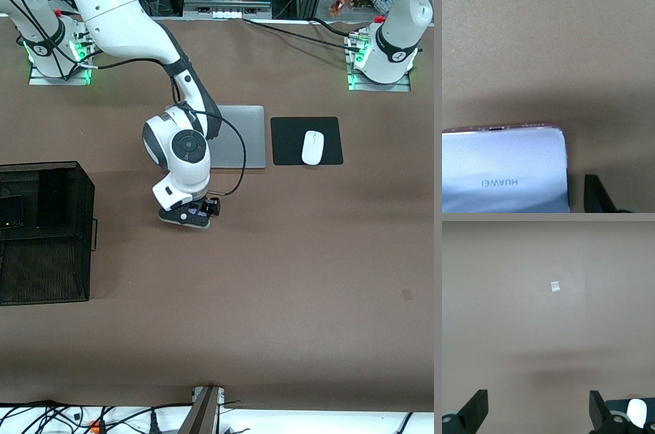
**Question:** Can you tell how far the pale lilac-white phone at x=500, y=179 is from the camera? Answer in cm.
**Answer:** 13.6 centimeters

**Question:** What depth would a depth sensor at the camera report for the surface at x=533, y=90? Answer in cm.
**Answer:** 15.2 centimeters

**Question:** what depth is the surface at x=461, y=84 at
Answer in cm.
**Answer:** 14.7 centimeters

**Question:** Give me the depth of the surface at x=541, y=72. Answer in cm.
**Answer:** 15.2 centimeters

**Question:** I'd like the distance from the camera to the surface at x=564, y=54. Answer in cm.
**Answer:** 15.2 centimeters

